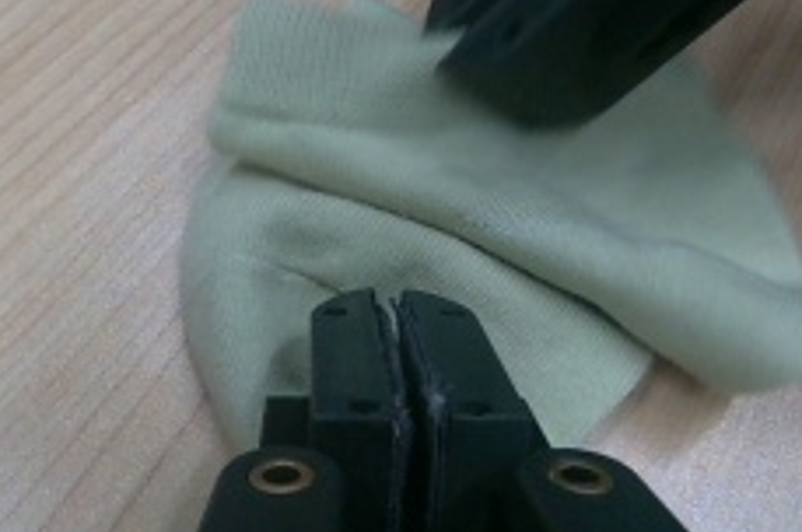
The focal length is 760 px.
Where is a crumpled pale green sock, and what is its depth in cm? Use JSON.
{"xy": [551, 243], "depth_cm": 10.5}
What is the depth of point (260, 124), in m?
0.12
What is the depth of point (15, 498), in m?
0.10
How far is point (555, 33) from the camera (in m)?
0.10
